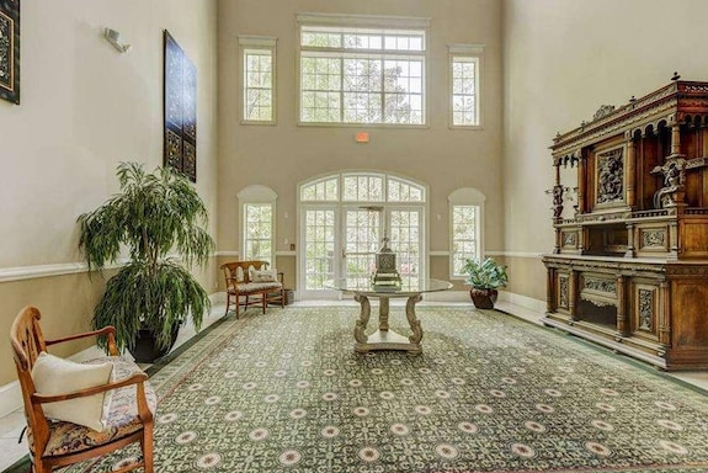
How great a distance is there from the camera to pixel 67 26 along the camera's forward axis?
2.95 m

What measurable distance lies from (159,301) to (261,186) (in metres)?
4.16

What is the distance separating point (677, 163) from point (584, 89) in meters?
2.26

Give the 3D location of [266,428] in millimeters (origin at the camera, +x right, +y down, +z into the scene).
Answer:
(-547, 1195, 2203)

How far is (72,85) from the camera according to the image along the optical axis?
2.99 meters

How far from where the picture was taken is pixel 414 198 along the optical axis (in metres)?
7.26

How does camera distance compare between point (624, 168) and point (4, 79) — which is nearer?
point (4, 79)

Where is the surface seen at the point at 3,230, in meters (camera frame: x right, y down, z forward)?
(-2.35, -0.04, 2.35)

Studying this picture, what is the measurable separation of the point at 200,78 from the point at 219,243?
2.93 m

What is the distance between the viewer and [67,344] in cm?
297

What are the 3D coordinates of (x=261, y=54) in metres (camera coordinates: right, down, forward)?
(-1.84, -3.60, 7.11)

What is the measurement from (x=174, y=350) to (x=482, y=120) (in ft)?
22.3

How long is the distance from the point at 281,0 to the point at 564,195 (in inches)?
247

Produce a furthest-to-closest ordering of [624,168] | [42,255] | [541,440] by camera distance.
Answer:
[624,168] > [42,255] > [541,440]

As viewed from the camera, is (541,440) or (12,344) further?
(541,440)

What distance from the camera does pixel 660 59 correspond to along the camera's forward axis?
152 inches

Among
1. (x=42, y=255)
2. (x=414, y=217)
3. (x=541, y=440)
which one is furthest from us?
(x=414, y=217)

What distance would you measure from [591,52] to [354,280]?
14.5ft

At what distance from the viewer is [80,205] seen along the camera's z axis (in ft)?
10.2

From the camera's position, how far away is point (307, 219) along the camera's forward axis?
23.4 ft

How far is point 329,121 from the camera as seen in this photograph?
7205 mm

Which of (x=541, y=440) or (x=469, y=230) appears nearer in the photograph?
(x=541, y=440)

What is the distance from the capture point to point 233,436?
6.90ft
